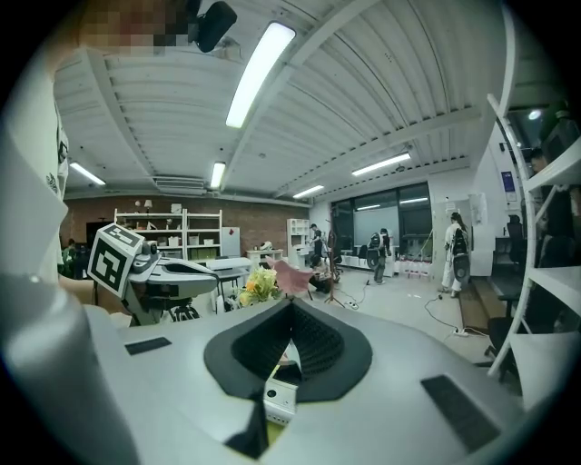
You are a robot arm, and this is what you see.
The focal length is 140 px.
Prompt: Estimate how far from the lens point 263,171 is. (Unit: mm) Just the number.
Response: 3266

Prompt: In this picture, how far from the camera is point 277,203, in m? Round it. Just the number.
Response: 4.99

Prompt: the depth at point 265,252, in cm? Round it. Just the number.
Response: 437

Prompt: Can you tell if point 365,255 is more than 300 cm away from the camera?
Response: Yes.

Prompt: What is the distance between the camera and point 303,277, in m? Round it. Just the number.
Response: 2.29

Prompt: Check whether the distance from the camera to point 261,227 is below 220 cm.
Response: No.

